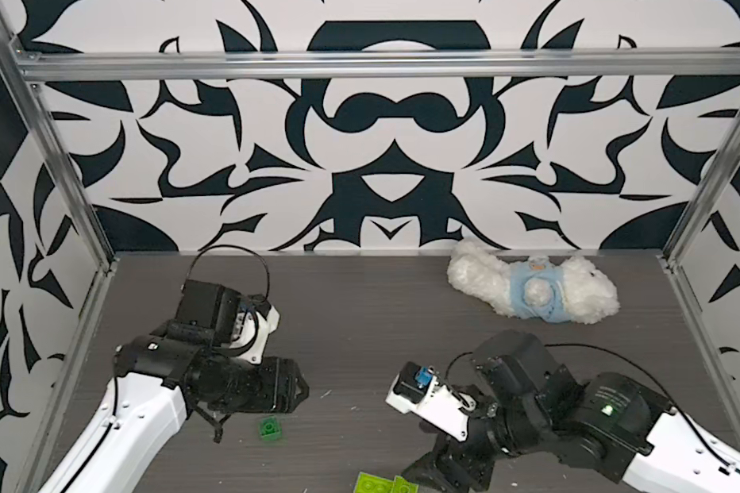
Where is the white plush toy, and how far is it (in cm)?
(536, 288), 101.4 cm
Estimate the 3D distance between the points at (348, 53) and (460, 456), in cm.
67.5
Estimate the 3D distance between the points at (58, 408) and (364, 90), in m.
0.764
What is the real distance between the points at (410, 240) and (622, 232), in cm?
43.9
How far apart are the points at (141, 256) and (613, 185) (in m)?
0.953
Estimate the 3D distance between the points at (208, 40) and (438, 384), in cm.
66.6
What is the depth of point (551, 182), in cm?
115.6
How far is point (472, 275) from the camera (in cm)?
104.7
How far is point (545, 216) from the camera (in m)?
1.210
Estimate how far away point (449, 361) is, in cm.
62.7
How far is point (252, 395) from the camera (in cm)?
71.0
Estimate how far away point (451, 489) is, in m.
0.635
